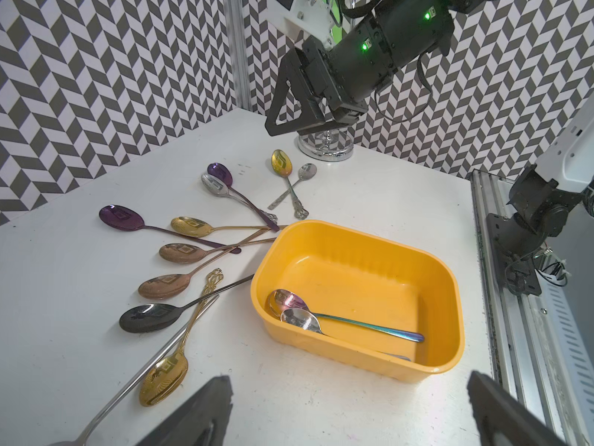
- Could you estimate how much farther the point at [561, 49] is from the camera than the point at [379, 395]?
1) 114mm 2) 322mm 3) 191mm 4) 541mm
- 3
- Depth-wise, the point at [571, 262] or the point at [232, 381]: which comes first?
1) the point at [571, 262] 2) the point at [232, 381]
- 2
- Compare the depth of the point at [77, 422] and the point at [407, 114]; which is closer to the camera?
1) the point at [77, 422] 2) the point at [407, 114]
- 1
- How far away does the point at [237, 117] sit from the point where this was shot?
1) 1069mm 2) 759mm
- 2
